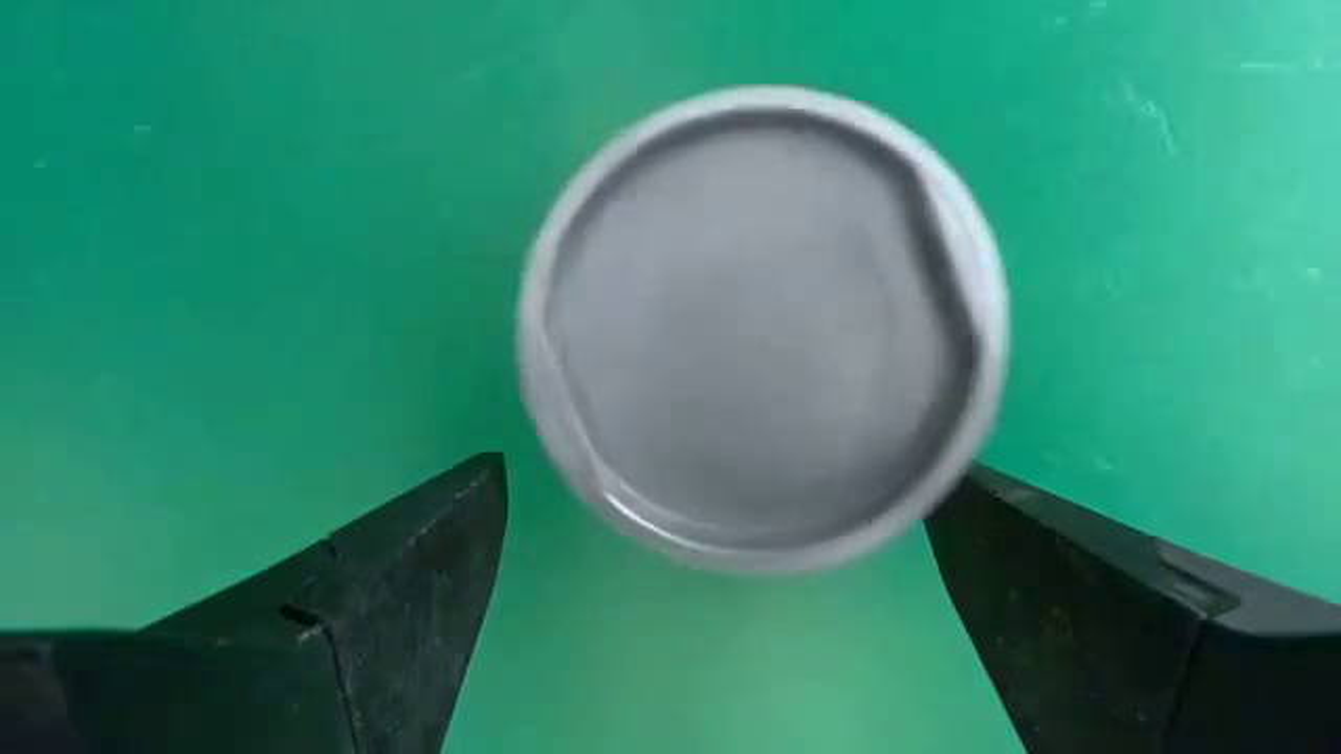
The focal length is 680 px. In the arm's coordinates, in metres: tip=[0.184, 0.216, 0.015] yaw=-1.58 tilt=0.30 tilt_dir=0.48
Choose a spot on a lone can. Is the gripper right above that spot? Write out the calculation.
Lone can: pixel (763, 325)
Spot straight below the gripper: (731, 487)
Offset right in the picture ≈ 0.005 m
Offset up in the picture ≈ 0.027 m
Picture right, in the arm's axes = (cos(yaw), sin(yaw)) = (cos(-1.58), sin(-1.58)) = (-0.009, -1.000)
Picture up, in the arm's axes = (-sin(yaw), cos(yaw)) = (1.000, -0.009)
Move = offset right × picture right + offset up × picture up = 0.005 × (-0.009, -1.000) + 0.027 × (1.000, -0.009) = (0.027, -0.005) m
Target = tip + move = (0.184, 0.216) + (0.027, -0.005) = (0.211, 0.211) m
Length of the move = √(0.027² + (-0.005)²) = 0.027 m
Lined up (within 0.02 m)? 0.027 ≥ 0.02, so no
